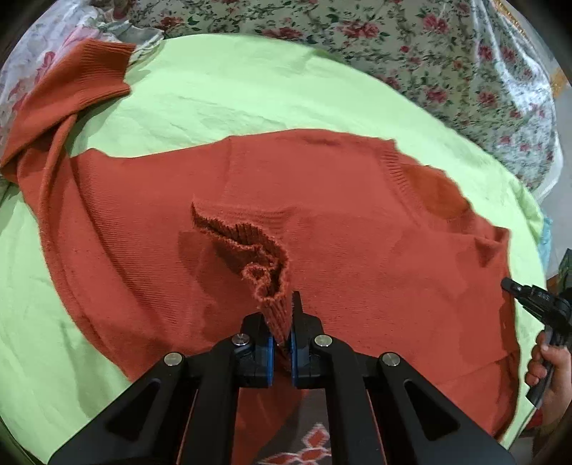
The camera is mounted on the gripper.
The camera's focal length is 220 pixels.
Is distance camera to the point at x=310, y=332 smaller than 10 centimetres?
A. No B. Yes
B
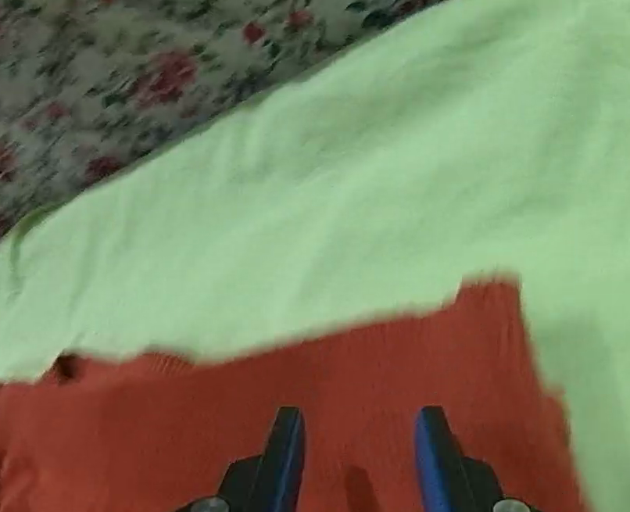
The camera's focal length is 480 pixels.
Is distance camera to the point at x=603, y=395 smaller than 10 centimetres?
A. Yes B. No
B
